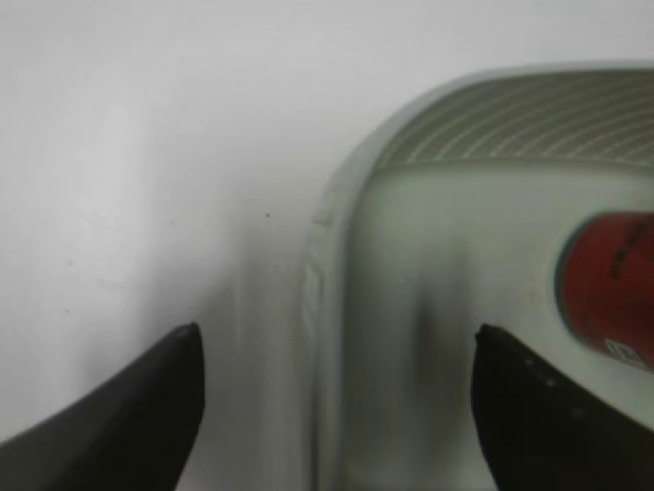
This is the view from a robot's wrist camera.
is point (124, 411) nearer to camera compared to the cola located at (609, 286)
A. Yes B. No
A
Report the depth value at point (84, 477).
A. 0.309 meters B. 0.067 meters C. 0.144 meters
B
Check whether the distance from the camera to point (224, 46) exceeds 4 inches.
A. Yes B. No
A
